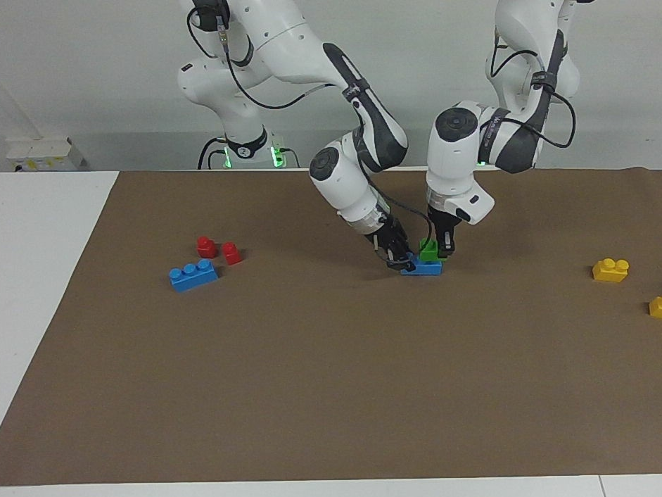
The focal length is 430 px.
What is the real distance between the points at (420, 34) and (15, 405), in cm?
155.9
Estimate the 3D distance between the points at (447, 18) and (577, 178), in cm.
76.2
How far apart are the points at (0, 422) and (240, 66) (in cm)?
91.1
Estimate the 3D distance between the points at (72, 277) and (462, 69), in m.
1.46
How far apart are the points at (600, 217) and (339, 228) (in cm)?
69.4
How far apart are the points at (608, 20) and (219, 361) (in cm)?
169.9
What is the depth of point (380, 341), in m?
0.94
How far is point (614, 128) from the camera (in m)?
1.95
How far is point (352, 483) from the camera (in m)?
0.78
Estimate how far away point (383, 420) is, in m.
0.84
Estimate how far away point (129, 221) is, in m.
1.11
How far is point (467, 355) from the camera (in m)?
0.92
